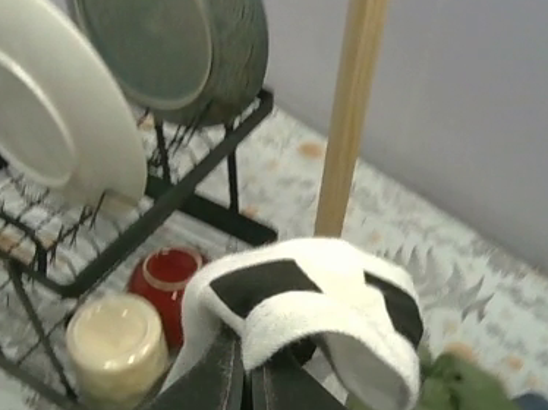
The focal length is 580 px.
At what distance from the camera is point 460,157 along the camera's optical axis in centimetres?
77.1

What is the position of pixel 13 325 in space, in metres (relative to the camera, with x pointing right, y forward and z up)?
(-0.281, 0.601, -0.130)

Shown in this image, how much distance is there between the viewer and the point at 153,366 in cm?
49.0

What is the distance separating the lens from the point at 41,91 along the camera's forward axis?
35.8 cm

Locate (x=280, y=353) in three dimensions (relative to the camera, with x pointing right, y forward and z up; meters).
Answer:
(0.001, 0.110, -0.029)

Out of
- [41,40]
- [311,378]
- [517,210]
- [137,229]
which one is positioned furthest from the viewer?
[517,210]

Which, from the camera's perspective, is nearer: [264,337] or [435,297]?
[264,337]

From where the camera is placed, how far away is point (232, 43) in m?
0.455

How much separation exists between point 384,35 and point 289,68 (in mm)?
206

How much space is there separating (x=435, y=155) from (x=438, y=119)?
0.053 metres

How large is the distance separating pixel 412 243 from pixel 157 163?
33.7cm

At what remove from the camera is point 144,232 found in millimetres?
406

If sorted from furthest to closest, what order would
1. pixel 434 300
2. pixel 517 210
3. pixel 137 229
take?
1. pixel 517 210
2. pixel 434 300
3. pixel 137 229

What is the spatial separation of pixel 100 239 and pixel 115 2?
0.310 meters

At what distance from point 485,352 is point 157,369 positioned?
1.178 feet

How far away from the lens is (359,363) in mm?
121

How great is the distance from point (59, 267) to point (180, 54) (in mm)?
320

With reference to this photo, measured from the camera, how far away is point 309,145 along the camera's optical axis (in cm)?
89.1

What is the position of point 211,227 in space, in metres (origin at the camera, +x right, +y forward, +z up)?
(-0.076, 0.703, -0.028)

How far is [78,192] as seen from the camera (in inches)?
16.56

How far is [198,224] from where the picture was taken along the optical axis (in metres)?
0.725

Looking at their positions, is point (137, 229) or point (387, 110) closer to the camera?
point (137, 229)

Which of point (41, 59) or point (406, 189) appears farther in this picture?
point (406, 189)
